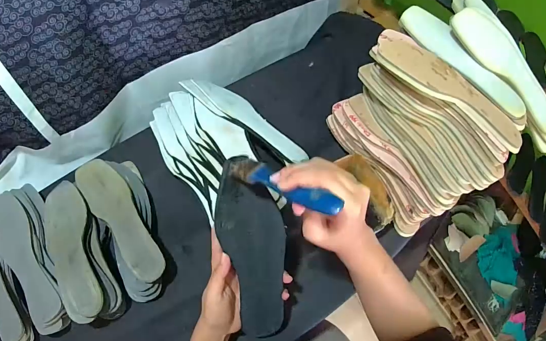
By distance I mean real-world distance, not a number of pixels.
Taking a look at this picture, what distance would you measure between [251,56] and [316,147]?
0.417 metres

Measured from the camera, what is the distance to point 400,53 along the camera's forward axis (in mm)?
364

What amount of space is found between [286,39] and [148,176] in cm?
61.9

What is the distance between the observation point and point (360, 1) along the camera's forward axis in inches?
33.23

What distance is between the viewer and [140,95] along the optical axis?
72.6cm

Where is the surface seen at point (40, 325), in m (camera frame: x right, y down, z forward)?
(-0.346, 0.251, 0.342)

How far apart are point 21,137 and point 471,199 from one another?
3.837 feet

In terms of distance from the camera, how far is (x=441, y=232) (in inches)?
30.48

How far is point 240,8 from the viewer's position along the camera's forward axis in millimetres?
714

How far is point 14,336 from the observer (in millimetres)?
320

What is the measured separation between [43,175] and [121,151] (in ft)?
1.075

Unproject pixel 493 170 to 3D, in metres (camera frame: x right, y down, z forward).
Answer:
(0.305, 0.004, 0.353)

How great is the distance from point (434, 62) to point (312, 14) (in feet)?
2.121

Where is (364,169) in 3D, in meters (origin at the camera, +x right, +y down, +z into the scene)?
(0.149, 0.000, 0.496)

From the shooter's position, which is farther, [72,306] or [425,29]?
[425,29]

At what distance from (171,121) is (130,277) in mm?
272

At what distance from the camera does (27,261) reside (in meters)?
0.379

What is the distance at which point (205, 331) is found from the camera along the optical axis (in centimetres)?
33.9

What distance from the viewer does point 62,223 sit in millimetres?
416
